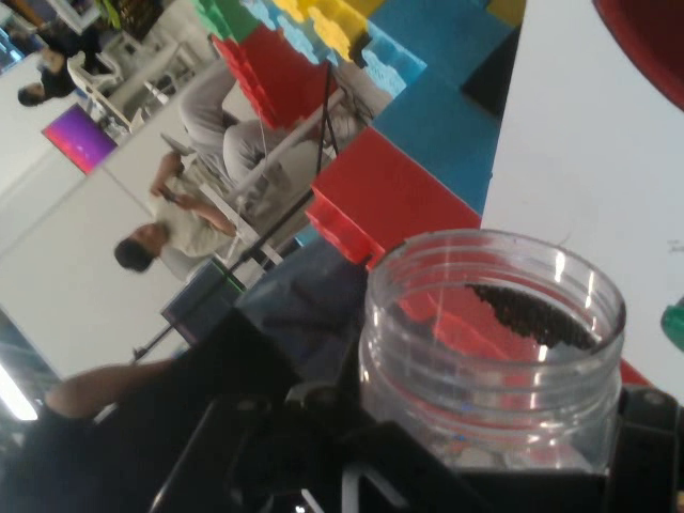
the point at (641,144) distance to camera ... 387 millimetres
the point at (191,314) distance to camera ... 2570 millimetres
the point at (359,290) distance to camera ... 1208 millimetres
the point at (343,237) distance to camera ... 1066 millimetres
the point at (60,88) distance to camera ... 4300 millimetres
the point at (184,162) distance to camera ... 2999 millimetres
